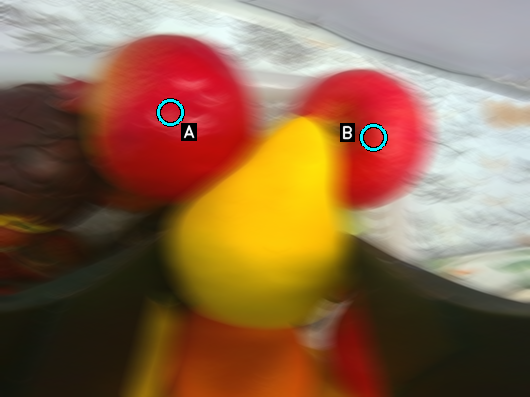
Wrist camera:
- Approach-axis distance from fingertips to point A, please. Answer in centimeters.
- 2.1 cm
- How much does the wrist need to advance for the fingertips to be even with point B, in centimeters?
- 4.3 cm
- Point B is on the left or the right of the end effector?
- right
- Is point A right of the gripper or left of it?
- left
